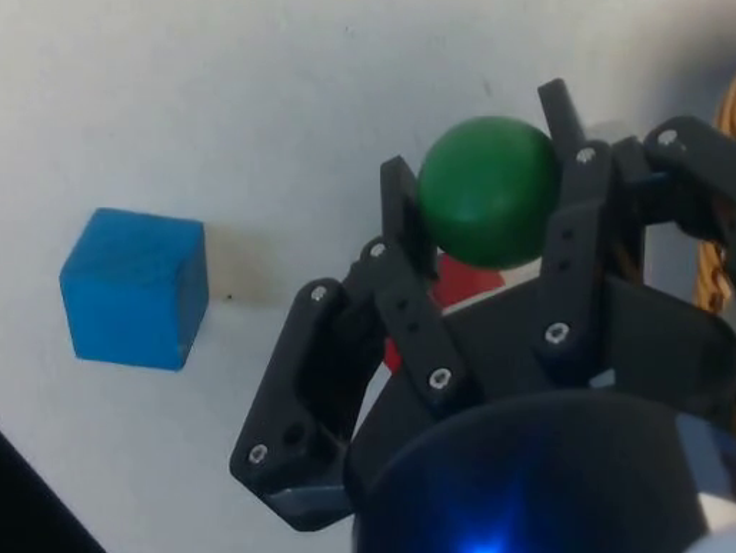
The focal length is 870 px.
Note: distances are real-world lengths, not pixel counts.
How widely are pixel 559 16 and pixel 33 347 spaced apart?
322mm

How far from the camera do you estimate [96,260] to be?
0.374 m

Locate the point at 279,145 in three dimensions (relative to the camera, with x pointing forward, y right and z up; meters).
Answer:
(0.367, -0.037, 0.055)

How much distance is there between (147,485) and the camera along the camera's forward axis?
54.4 centimetres

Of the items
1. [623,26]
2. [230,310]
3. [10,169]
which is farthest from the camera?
[230,310]

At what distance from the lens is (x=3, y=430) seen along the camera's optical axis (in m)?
0.525

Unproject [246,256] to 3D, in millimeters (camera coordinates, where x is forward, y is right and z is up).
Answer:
(411, -57, 9)

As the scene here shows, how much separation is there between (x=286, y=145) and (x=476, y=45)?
3.57 inches

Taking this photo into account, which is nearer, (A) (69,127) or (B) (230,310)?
(A) (69,127)

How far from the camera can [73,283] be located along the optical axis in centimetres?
36.6

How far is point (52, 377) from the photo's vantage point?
487mm

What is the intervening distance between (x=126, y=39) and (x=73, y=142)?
5.9 cm

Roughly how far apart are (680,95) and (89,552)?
1.815ft

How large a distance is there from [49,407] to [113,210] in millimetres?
163

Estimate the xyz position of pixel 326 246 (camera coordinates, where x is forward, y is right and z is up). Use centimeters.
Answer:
(40.0, -1.9, 1.4)

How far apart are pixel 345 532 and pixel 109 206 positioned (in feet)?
0.872

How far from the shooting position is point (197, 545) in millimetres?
583

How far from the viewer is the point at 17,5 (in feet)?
1.119

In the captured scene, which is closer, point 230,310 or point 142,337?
point 142,337

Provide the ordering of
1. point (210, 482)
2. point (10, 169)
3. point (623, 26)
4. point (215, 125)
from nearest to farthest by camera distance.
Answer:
point (623, 26) → point (215, 125) → point (10, 169) → point (210, 482)

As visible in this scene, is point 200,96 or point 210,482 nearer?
point 200,96

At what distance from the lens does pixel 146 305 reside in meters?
0.369

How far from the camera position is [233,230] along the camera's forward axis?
401 mm
